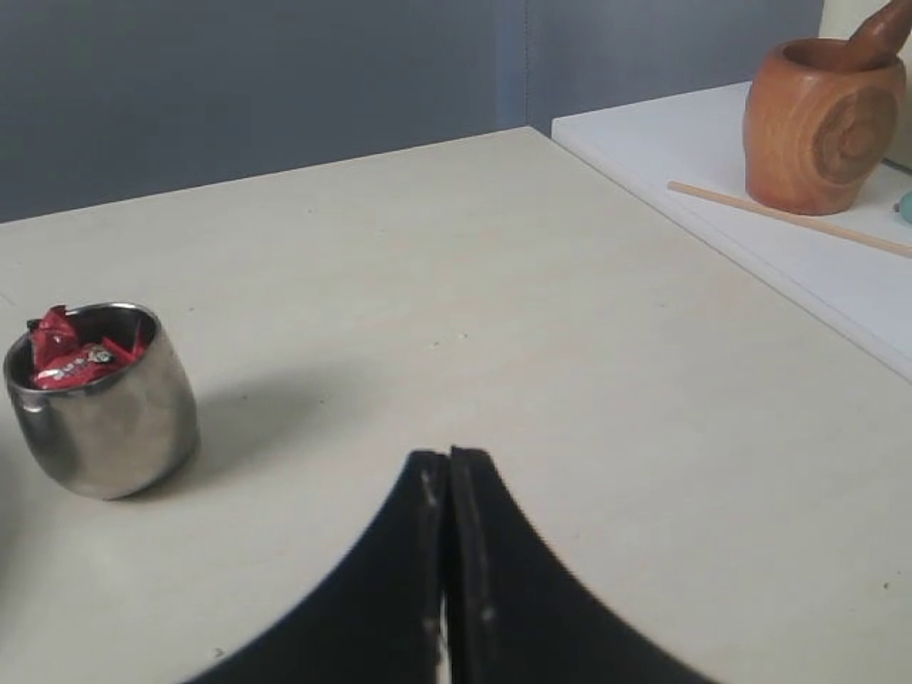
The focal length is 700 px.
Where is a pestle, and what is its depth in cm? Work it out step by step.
Position in the image: (875, 36)
Opposite edges: (860, 25), (894, 54)
Size in pixels = sqrt((894 - 860)**2 + (54 - 25)**2) = 45 px
Physical size ~ 2.9 cm
Depth = focal length * physical size / size in pixels = 700 * 2.9 / 45 = 45.1 cm
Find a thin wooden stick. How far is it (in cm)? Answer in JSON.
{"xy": [791, 218], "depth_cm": 51.1}
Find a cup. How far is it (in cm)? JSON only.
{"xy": [107, 413], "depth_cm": 30.9}
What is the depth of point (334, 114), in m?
0.869
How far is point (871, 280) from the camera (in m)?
0.453
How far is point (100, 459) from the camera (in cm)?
31.8
